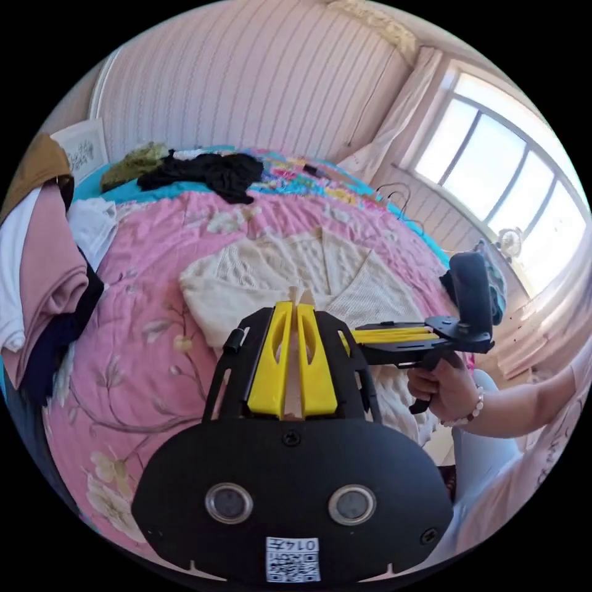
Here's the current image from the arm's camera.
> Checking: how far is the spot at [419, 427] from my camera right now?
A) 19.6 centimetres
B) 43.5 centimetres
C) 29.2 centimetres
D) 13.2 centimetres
A
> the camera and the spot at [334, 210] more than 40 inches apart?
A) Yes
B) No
B
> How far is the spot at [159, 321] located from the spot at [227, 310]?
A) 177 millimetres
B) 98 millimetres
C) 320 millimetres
B
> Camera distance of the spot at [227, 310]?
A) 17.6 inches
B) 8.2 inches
B
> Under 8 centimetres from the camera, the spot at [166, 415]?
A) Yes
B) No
B
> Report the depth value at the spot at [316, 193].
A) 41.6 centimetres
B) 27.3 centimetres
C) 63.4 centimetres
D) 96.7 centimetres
C
